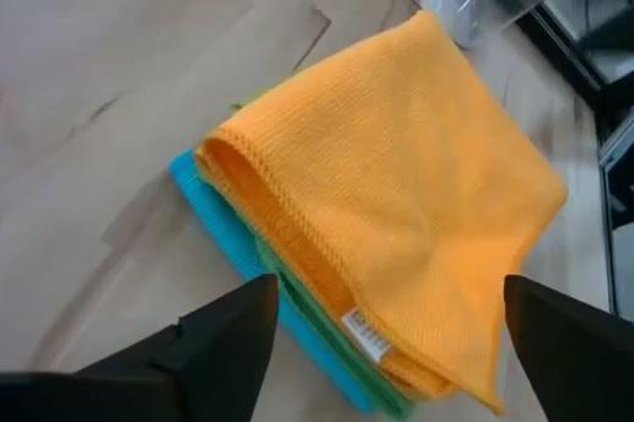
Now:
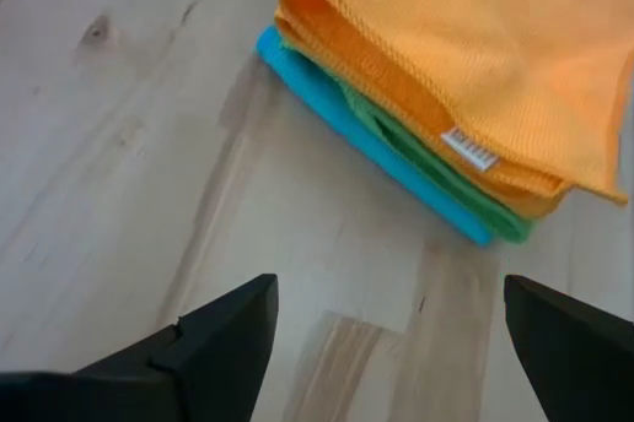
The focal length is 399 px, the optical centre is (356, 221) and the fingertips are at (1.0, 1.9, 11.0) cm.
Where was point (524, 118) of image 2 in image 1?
[422, 306]
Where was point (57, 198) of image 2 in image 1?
out of view
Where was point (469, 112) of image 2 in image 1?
[372, 297]
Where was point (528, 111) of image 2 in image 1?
[427, 298]
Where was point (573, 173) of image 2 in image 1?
[459, 374]
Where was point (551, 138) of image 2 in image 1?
[444, 330]
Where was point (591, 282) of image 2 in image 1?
out of view
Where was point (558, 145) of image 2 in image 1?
[450, 339]
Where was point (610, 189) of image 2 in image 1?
[490, 396]
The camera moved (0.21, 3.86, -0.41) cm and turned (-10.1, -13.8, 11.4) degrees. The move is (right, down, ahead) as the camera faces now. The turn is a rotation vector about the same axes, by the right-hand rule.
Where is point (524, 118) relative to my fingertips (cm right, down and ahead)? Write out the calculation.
Match in image 1: (422, 306)
Lens distortion: small
Corrected for the turn = (422, 306) rotated by (10.1, 13.8, -11.4) degrees = (534, 213)
Parallax in y = 213 - 118 = 95 px
Pixels from centre = 213 - 221 = -8 px
Depth = (focal length · move down - pixels from centre · move ahead) / parallax = (399 · 3.86 - (-8) · (-0.41)) / 95 = (1540.14 - 3.28) / 95 = 1536.86 / 95 = 16.2 cm
Right of the camera = (x - centre x) · depth / focal length = (524 - 356) · 16.2 / 399 = 6.8 cm
Down from the camera = (y - centre y) · depth / focal length = (118 - 221) · 16.2 / 399 = -4.2 cm
From the fingertips = (right, down, depth) - fingertips = (6.8, -4.2, 16.2) - (1.0, 1.9, 11.0) = (5.8, -6.1, 5.2) cm
Would closing now pinch that exact spot? no
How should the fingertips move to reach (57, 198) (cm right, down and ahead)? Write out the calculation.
Match in image 1: out of view, so can't triangulate
Depth ≈ 15.1 cm
Right of the camera ≈ -11.5 cm
Down from the camera ≈ -0.9 cm
From the fingertips = (right, down, depth) - fingertips = (-11.5, -0.9, 15.1) - (1.0, 1.9, 11.0) = (-12.5, -2.8, 4.1) cm
Would closing now pinch that exact spot? no
